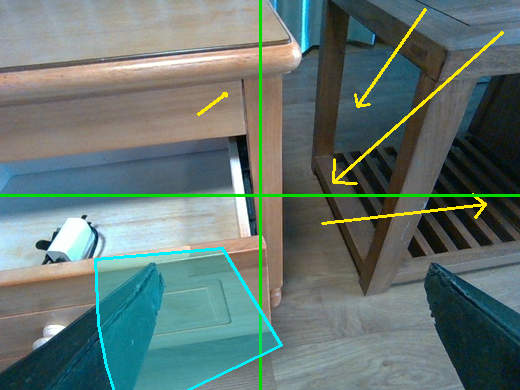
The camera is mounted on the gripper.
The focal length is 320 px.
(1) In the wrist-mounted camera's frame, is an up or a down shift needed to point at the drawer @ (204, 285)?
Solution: Down.
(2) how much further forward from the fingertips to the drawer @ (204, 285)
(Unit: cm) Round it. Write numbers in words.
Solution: Eleven centimetres.
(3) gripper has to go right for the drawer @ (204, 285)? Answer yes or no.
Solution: No.
